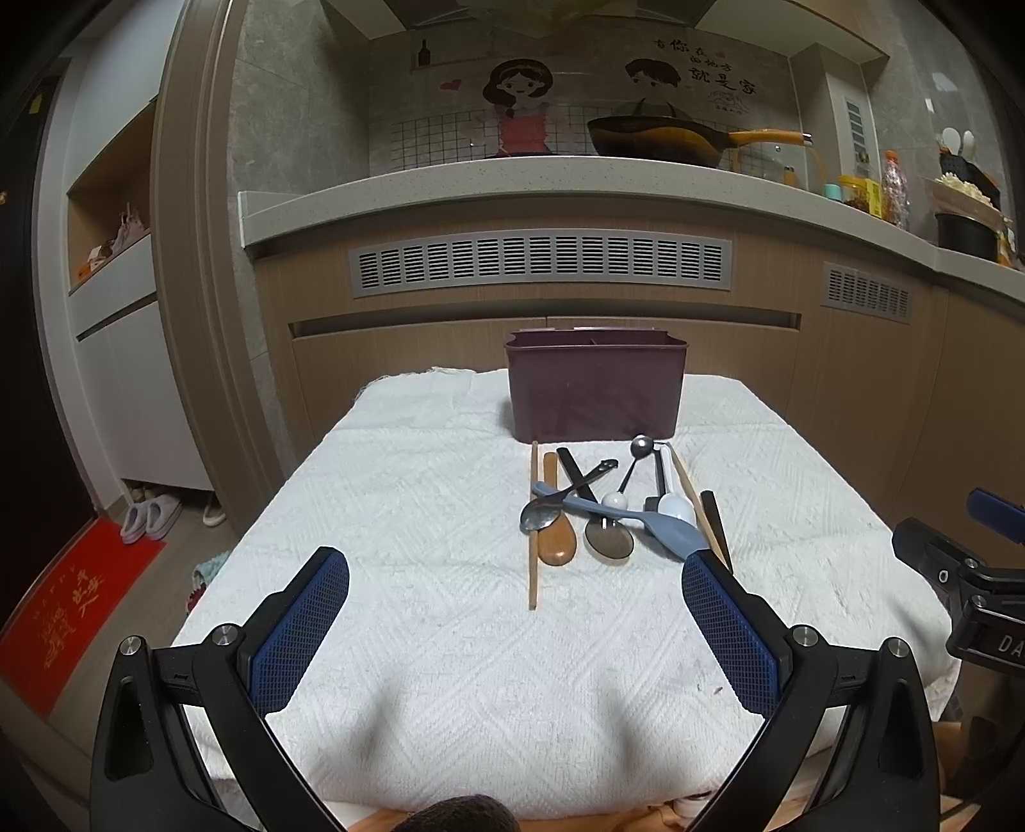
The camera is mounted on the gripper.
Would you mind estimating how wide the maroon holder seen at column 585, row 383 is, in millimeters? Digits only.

182

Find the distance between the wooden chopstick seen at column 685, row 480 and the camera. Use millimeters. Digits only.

340

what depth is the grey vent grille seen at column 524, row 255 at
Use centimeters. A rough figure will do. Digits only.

54

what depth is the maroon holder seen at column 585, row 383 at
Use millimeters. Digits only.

389

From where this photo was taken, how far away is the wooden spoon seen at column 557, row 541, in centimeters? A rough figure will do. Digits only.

28

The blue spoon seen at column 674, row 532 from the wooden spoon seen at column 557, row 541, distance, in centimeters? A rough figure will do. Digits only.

9

